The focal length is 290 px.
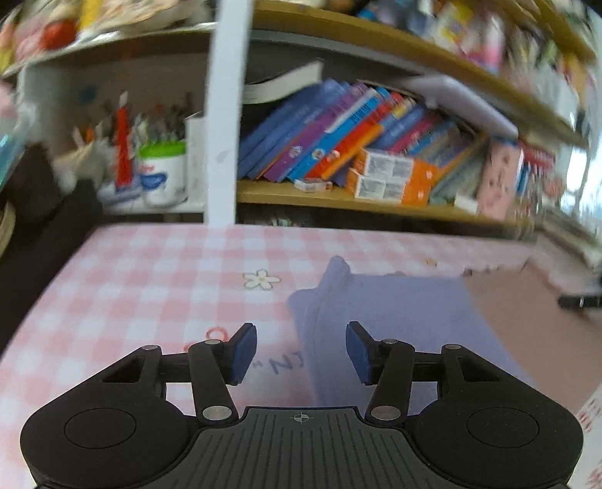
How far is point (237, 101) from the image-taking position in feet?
1.099

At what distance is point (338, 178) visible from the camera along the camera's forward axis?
0.500m

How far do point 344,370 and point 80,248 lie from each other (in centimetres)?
35.6

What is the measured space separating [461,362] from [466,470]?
4.9 cm

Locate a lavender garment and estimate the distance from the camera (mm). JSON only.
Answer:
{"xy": [397, 321], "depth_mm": 238}

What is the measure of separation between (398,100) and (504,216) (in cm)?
33.4

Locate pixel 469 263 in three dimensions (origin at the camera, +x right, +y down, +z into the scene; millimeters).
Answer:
(265, 28, 398)

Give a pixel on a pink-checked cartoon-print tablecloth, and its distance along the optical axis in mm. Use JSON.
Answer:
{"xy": [148, 270], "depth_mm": 285}

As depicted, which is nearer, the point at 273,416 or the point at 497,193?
the point at 273,416

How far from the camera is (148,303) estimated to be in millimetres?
239

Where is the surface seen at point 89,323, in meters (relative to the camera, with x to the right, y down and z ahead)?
(-0.190, 0.068, 0.200)

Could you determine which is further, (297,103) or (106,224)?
(297,103)

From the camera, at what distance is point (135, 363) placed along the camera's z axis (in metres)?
0.079

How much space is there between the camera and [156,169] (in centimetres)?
40.7

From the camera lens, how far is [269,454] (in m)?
0.046

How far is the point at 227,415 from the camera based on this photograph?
0.186 feet

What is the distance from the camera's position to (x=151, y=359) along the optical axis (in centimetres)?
8.0

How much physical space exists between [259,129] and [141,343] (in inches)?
14.57

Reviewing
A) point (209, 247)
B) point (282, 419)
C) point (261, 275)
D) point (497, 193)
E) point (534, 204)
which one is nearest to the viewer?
point (282, 419)
